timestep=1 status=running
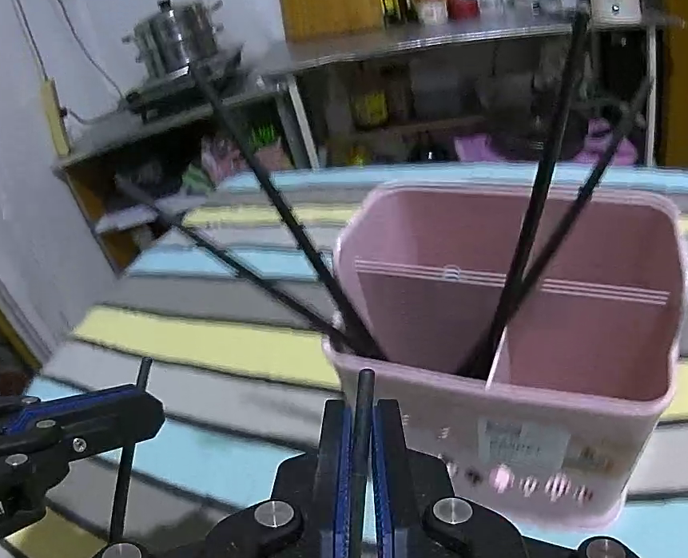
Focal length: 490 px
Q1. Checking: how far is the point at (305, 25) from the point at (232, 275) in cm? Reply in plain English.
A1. Around 127.0 cm, point to point.

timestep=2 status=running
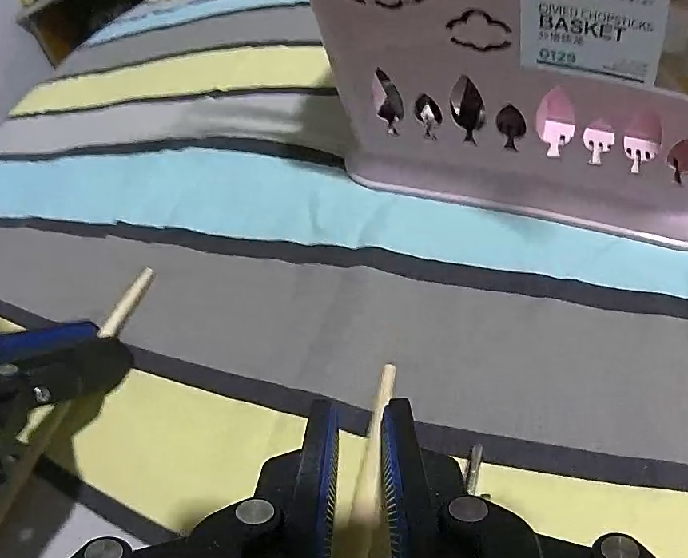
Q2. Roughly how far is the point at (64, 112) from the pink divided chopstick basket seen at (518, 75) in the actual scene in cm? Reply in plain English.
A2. About 31.3 cm apart.

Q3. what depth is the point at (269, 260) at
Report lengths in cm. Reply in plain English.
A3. Looks like 16.9 cm.

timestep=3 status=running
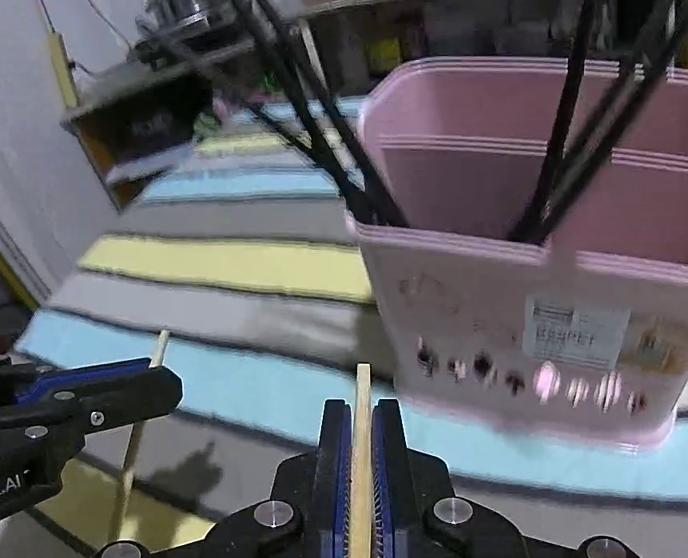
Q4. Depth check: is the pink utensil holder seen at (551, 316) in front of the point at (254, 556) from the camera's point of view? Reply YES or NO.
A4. NO.

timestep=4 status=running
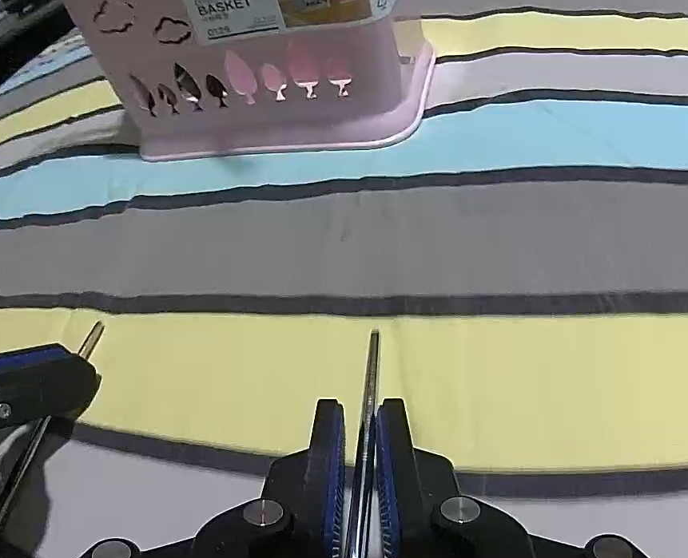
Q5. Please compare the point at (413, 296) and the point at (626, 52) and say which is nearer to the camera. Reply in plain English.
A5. The point at (413, 296), I think.

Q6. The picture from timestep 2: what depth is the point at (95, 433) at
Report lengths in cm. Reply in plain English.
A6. About 14.3 cm.

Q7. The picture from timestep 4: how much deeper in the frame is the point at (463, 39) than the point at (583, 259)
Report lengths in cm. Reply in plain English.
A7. 10.1 cm.

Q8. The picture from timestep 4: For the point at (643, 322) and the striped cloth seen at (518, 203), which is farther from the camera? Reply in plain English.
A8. The striped cloth seen at (518, 203), I'd say.

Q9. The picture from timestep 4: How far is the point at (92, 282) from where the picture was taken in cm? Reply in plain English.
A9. I'd say 18.7 cm.

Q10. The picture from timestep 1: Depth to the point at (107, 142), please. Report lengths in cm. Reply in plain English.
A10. It's about 123.1 cm away.

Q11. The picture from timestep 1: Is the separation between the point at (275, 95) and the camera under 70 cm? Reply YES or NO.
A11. NO.

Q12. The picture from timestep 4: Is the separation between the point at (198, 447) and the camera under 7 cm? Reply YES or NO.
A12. NO.

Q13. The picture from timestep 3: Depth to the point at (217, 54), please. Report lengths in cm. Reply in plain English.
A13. Around 111.1 cm.

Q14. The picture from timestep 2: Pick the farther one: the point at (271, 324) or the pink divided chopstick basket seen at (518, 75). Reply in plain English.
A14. The point at (271, 324), it's more distant.

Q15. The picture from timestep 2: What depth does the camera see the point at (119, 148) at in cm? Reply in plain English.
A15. About 24.3 cm.

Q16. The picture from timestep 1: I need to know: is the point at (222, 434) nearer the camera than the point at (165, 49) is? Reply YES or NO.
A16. YES.

